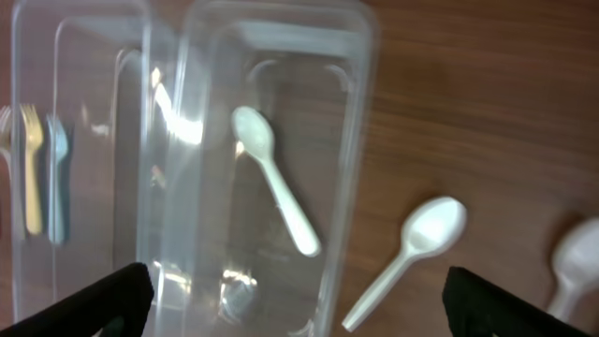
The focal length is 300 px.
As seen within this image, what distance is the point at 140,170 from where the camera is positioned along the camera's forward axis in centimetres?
34.1

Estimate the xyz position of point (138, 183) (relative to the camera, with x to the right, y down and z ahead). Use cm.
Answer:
(-17.9, 1.8, 34.3)

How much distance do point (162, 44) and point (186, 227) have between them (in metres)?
0.20

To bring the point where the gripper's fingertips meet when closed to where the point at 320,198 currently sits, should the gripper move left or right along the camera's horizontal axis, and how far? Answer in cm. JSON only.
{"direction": "right", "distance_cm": 2.4}

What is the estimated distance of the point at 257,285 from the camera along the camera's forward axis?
0.32 meters

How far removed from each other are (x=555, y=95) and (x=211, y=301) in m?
0.39

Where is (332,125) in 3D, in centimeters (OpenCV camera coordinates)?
(3.5, -4.0, 29.4)

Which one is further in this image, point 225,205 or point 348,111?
point 225,205

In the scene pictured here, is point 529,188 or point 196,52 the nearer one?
point 529,188

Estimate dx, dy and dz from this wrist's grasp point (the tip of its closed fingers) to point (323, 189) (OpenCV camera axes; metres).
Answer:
(0.027, -0.013, 0.206)

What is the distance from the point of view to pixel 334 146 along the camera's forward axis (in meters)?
0.30

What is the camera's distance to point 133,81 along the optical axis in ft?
1.10

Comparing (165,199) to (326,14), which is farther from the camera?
(165,199)

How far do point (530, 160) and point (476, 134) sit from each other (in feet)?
0.16

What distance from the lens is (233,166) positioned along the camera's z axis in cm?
31.8

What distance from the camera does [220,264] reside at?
1.083ft

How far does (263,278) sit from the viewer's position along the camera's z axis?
321 millimetres

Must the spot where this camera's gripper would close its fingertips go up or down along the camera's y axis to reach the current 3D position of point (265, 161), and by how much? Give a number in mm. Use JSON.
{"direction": "up", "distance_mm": 41}

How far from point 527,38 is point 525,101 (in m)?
0.05

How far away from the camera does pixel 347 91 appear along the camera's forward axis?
289 mm

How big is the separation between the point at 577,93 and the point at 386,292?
0.790 ft

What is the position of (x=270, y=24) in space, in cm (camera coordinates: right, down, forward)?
(-2.5, -14.1, 29.9)

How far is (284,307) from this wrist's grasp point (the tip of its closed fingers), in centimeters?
25.1

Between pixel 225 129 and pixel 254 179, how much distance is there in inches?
2.36

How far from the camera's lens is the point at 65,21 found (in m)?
0.35
